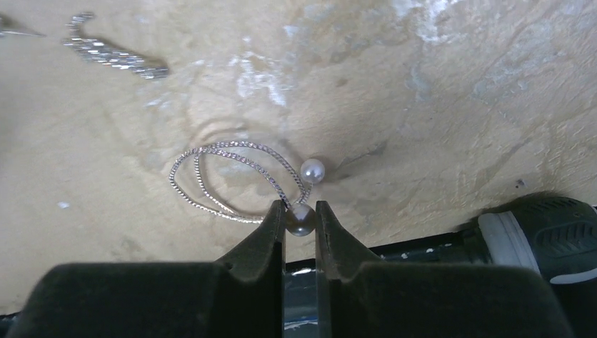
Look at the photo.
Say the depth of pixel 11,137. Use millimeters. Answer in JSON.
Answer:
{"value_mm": 160}
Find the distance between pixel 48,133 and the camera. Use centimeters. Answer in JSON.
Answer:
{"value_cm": 16}
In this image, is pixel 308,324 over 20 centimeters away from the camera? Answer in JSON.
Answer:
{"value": true}
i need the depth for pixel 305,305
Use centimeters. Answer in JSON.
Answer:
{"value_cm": 24}
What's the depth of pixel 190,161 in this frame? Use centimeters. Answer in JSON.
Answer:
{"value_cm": 16}
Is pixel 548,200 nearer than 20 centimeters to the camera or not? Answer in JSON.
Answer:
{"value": true}
